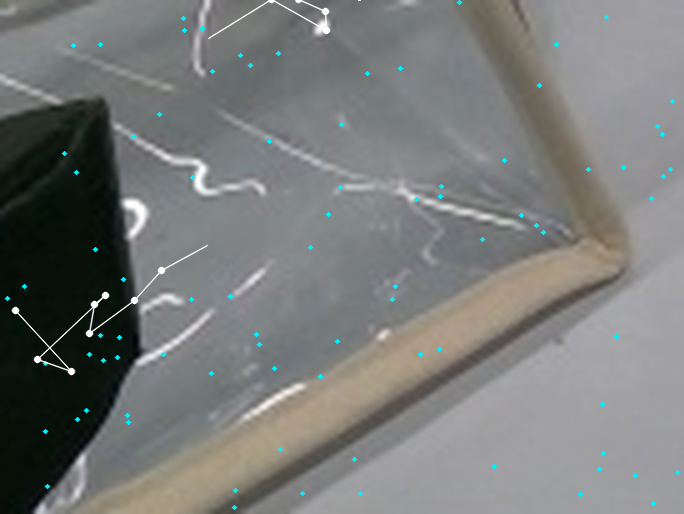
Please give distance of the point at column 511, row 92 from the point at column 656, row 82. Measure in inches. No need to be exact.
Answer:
3 inches.
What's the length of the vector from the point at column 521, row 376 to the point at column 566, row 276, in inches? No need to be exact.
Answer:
1 inch.
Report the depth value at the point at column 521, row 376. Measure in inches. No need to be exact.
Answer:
8 inches.
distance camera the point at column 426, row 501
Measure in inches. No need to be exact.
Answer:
7 inches.
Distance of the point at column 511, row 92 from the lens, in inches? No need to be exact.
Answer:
8 inches.
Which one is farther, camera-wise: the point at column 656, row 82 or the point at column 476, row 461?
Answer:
The point at column 656, row 82.
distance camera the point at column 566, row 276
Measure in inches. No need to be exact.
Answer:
8 inches.
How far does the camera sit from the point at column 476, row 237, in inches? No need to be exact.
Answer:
9 inches.
